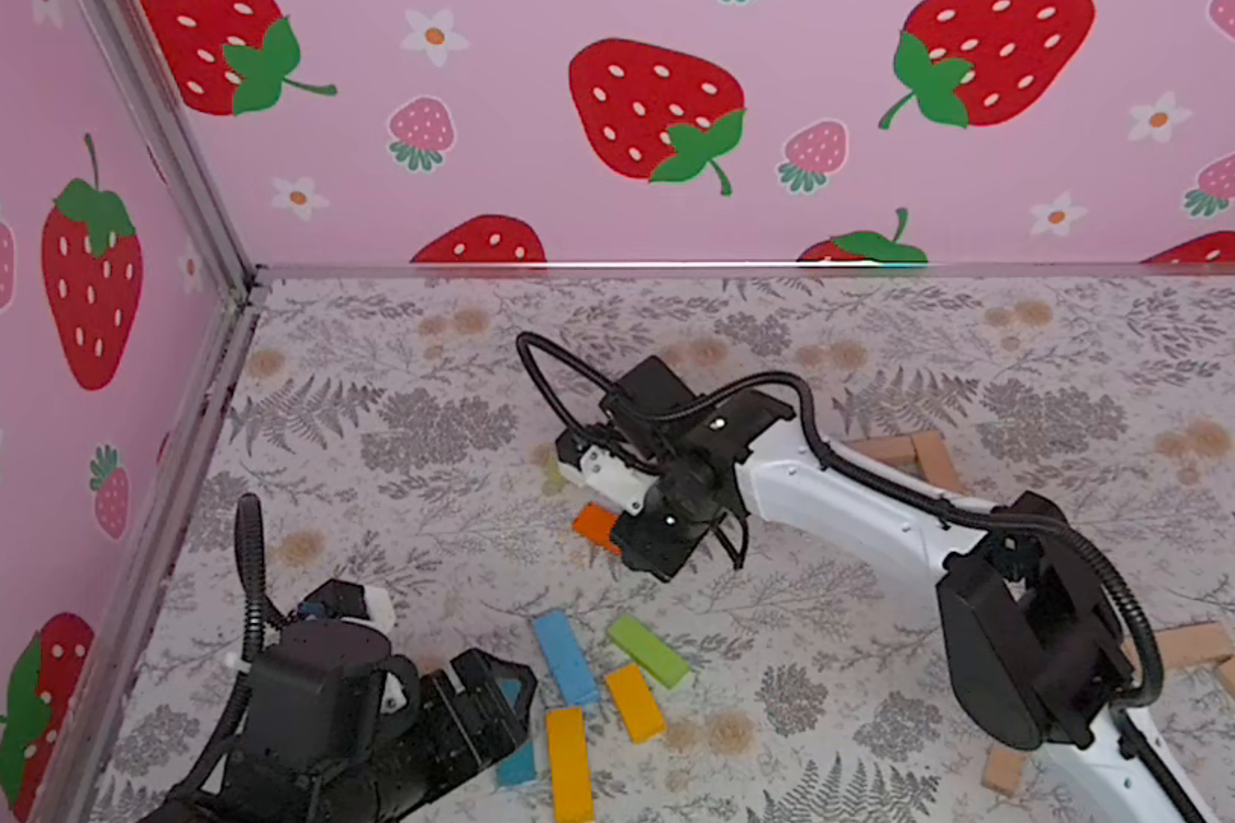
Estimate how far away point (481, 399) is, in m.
1.120
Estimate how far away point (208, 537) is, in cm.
101.9
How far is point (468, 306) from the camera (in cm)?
120.4
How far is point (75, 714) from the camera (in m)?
0.959
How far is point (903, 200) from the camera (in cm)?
119.8
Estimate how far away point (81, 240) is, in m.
0.978
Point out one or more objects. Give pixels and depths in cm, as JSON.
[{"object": "short yellow wooden block", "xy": [644, 719], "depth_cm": 90.4}, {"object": "long yellow wooden block", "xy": [567, 731], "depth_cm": 89.8}]
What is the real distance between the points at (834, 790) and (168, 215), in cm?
87.7
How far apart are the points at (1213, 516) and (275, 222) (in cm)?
100.1
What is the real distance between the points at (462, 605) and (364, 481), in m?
0.174
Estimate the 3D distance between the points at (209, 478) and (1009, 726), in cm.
78.7
